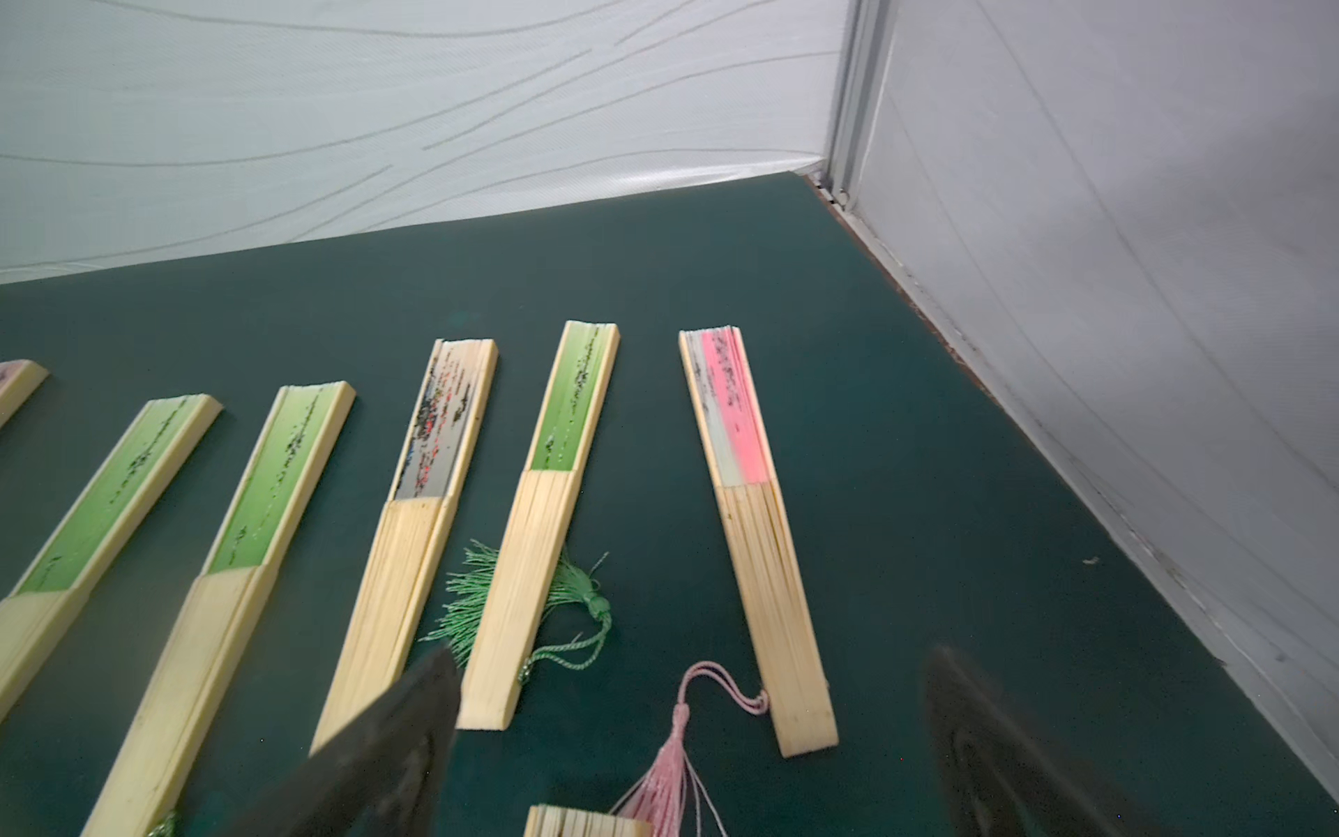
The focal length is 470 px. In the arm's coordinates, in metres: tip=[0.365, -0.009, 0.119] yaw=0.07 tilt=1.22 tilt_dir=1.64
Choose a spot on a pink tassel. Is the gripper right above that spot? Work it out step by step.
Pink tassel: at (653, 803)
Going straight down, the gripper lands at: (678, 772)
Gap right in the image ≈ -0.010 m
Gap up in the image ≈ -0.008 m
Image right, in the arm's axes = (cos(yaw), sin(yaw)) = (cos(0.07), sin(0.07)) = (0.998, 0.070)
Image up, in the arm's axes = (-sin(yaw), cos(yaw)) = (-0.070, 0.998)
Move = gap right × image right + gap up × image up = -0.010 × (0.998, 0.070) + (-0.008) × (-0.070, 0.998) = (-0.009, -0.009) m
New position = tip + move = (0.365, -0.009) + (-0.009, -0.009) = (0.356, -0.018) m
Distance to move = √((-0.009)² + (-0.009)²) = 0.013 m
Lined up (within 0.02 m)? 0.013 < 0.02, so yes
